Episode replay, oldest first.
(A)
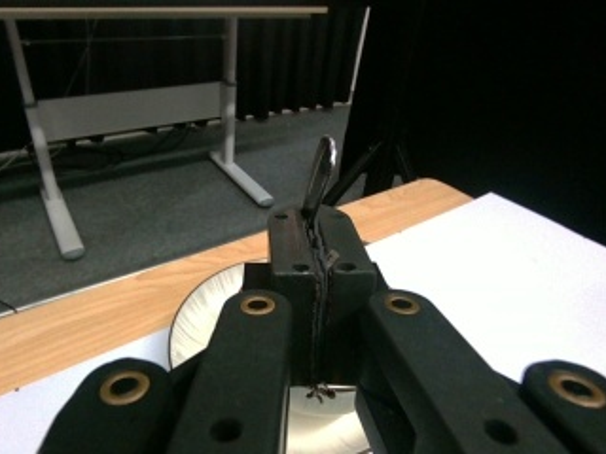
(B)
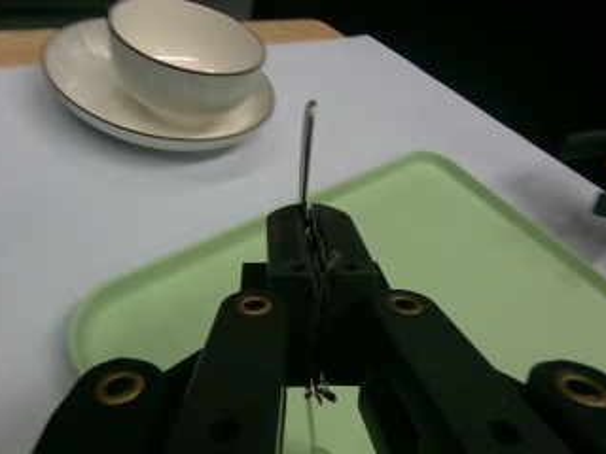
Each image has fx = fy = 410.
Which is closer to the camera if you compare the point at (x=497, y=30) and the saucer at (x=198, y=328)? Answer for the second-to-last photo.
saucer at (x=198, y=328)
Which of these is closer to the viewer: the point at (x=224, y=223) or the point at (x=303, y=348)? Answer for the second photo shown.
point at (x=303, y=348)
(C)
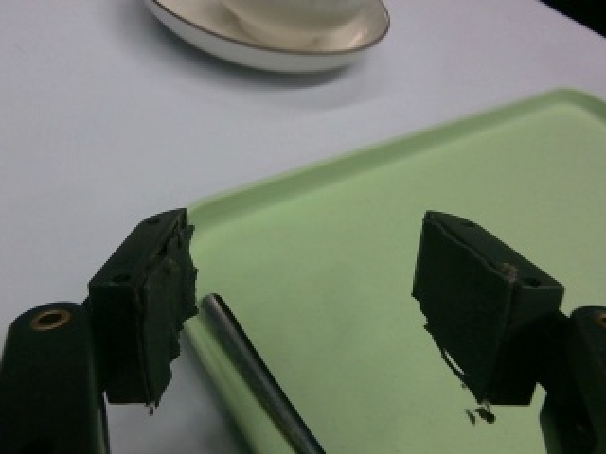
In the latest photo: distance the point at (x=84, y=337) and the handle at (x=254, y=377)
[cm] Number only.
8.9
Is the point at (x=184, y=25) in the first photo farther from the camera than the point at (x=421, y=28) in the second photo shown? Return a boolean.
true
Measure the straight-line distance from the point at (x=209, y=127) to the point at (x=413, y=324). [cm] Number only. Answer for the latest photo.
14.6
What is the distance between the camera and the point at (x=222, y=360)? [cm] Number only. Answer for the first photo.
5.9
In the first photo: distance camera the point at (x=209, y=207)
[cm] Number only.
160.7
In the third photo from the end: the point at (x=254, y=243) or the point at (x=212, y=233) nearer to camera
point at (x=254, y=243)
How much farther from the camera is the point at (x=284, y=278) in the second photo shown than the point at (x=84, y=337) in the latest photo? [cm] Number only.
2.1
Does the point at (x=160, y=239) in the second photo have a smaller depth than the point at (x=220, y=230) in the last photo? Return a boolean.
false
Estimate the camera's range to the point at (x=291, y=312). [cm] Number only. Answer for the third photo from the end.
7.2
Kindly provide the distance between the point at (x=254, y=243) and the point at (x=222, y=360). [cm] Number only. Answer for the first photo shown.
41.5
